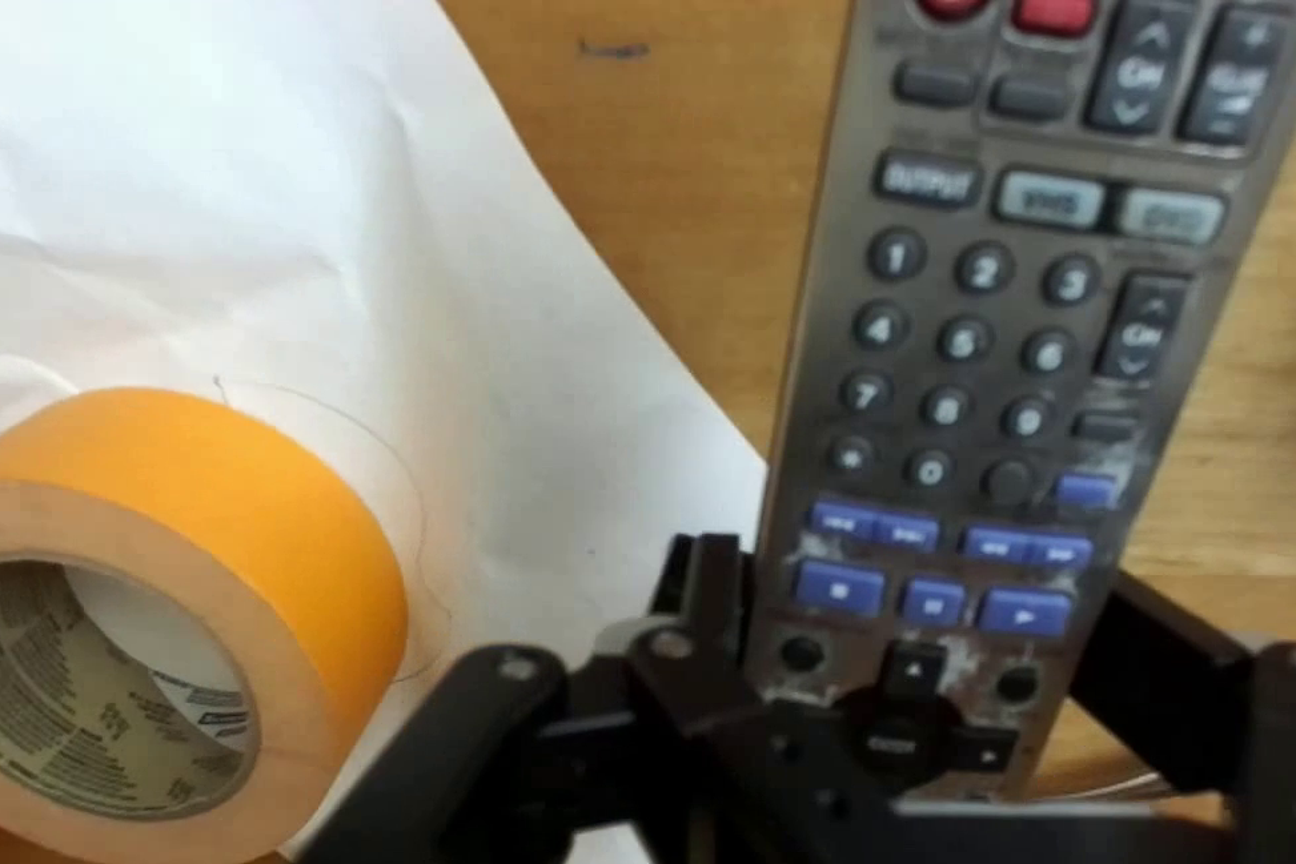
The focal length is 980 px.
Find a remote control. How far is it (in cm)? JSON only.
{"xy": [1059, 135], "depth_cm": 11.0}
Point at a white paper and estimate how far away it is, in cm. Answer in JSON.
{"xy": [201, 197], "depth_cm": 21.6}
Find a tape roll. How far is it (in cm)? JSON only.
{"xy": [143, 510], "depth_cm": 20.0}
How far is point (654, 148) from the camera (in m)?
0.208
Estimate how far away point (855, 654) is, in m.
0.145
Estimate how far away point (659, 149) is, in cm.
20.8
